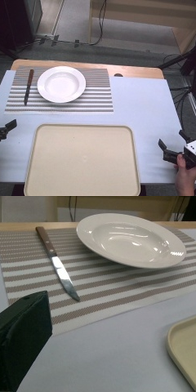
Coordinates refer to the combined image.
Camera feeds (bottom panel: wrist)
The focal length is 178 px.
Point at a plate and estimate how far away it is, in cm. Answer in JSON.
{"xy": [130, 238], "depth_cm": 38.9}
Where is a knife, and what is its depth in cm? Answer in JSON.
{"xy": [57, 263], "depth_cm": 28.4}
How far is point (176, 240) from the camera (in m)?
0.370
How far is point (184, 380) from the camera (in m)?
0.186
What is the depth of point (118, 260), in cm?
27.4
